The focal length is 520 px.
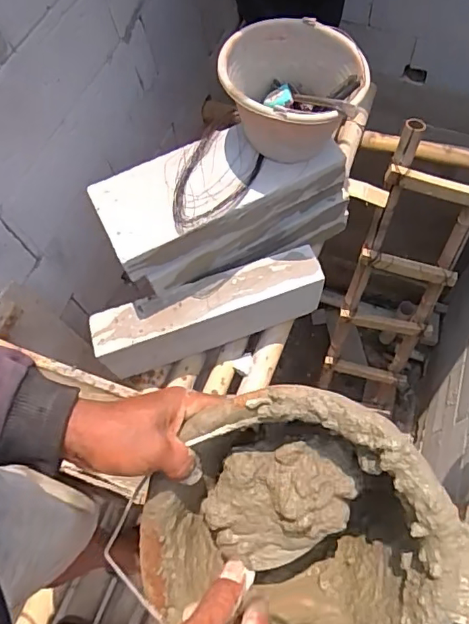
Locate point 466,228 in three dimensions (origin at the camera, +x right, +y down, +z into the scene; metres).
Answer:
(0.866, -0.311, 1.821)

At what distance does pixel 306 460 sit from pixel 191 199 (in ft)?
2.330

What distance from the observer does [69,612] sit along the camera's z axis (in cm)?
121.0

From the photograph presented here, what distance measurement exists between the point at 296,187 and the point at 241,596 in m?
0.876

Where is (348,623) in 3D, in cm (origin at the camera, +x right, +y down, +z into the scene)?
(10.2, 26.7, 49.7)

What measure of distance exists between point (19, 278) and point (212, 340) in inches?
18.44

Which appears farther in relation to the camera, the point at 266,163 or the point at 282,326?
the point at 282,326

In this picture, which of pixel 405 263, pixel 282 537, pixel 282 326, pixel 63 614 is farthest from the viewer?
pixel 405 263

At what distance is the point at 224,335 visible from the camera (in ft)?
4.408

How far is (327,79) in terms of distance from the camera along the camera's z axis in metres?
1.068

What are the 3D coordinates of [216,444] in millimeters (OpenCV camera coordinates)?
(-14, 114, 493)

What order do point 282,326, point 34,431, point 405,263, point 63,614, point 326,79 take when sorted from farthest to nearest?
point 405,263 → point 282,326 → point 63,614 → point 326,79 → point 34,431

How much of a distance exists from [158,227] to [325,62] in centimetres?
50.7

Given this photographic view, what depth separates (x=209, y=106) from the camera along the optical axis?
1872 millimetres

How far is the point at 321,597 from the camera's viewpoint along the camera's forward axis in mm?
531

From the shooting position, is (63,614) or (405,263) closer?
(63,614)

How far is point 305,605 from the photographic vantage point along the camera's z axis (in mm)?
527

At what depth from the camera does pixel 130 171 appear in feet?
3.715

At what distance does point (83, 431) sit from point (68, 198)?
964mm

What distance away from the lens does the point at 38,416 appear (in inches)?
16.37

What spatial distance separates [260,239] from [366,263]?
967 millimetres

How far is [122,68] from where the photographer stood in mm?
1280

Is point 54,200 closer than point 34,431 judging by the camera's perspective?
No
